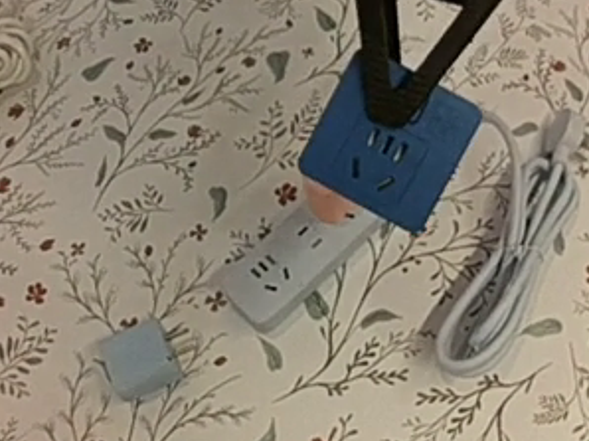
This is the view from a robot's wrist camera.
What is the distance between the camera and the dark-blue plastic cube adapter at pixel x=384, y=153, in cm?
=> 26.7 centimeters
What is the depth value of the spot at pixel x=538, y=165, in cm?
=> 45.3 centimeters
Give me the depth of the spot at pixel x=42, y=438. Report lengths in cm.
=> 42.1 centimeters
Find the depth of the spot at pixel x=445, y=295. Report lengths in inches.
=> 17.3 inches
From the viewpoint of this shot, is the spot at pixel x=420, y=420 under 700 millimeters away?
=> yes
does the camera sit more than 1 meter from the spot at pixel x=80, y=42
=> no
